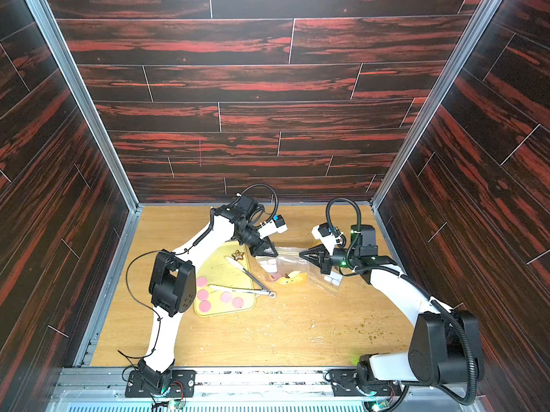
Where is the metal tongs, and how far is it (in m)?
(262, 290), 0.910 m
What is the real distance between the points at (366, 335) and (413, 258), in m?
0.379
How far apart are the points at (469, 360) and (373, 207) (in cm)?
97.9
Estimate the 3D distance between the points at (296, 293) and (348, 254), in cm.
29.9
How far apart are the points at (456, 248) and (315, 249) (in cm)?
43.4
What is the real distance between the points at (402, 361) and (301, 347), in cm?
34.1
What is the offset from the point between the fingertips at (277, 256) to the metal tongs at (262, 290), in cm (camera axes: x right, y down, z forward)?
-4.7, 13.1, 6.3
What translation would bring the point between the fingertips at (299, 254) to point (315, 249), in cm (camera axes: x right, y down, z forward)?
3.9, -2.1, -4.2
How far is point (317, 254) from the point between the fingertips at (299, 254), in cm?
6.9
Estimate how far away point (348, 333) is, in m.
0.848
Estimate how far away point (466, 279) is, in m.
0.747
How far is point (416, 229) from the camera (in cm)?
95.6
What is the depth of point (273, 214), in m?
0.762
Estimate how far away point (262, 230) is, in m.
0.787
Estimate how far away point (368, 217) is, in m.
1.176
